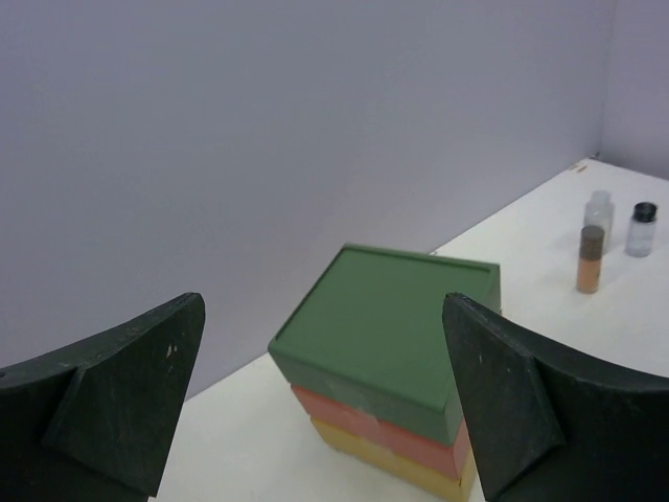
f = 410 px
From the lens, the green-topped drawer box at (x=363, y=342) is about 403 millimetres away.
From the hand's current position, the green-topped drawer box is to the right.
